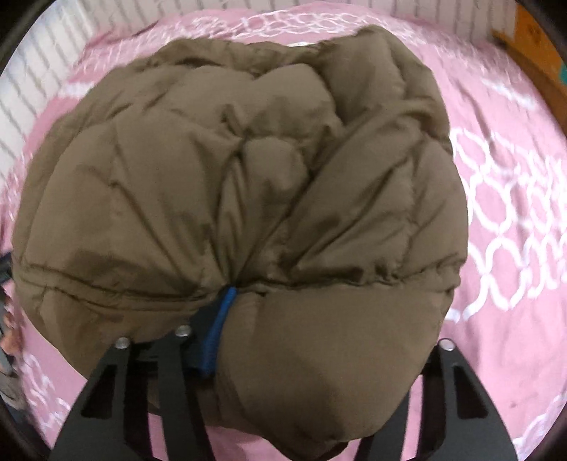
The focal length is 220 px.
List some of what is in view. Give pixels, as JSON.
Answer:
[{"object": "bedspread", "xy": [513, 212]}, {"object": "jacket", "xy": [247, 198]}]

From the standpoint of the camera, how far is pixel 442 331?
0.325 feet

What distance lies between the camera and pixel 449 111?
167mm

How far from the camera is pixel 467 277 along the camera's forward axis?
107mm
